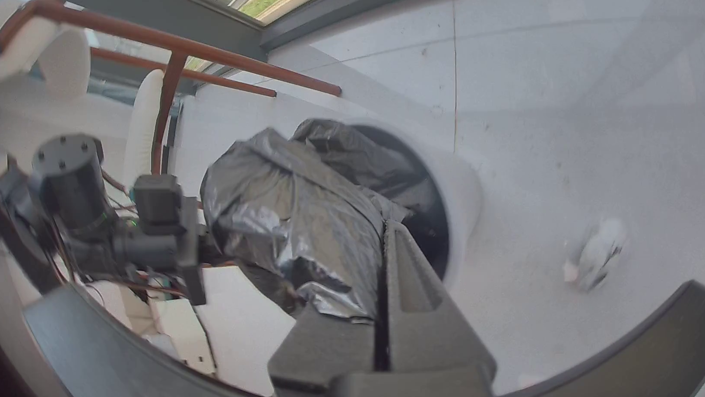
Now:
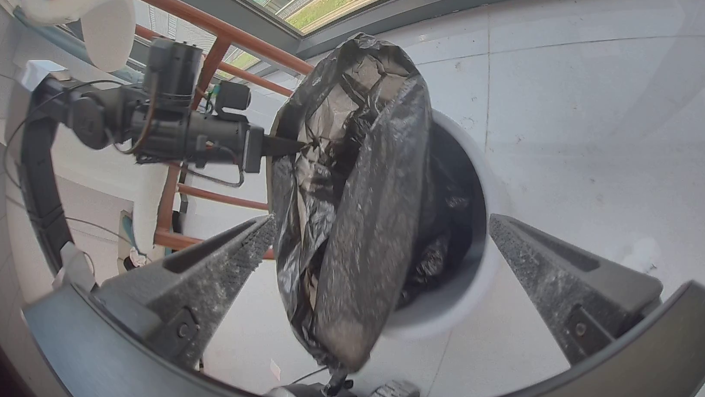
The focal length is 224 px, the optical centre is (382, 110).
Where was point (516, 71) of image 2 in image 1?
[483, 56]
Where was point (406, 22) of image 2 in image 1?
[370, 6]
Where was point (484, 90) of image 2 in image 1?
[451, 77]
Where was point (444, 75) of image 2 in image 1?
[411, 62]
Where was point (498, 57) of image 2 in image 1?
[464, 42]
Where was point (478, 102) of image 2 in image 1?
[445, 89]
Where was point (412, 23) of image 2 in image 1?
[376, 6]
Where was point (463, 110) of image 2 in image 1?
[431, 98]
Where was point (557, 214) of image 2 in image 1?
[527, 196]
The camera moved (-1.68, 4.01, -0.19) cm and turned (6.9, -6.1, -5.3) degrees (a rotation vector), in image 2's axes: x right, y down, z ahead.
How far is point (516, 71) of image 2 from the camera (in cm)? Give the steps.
Same point in image 1: (483, 56)
Lens distortion: too large to triangulate
Estimated depth: about 39.0 cm
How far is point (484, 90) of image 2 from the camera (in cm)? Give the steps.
Same point in image 1: (451, 77)
Lens distortion: small
With the camera's turn undone = (451, 77) rotated by (-6.9, 6.1, 5.3) degrees = (479, 111)
Shift in y = 111 - 90 = 21 px
Pixels from centre = 111 - 110 = 1 px
Depth = (focal length * move down - pixels from centre * move ahead) / shift = (224 * 4.01 - 1 * (-0.19)) / 21 = (898.24 - (-0.19)) / 21 = 898.43 / 21 = 42.8 cm
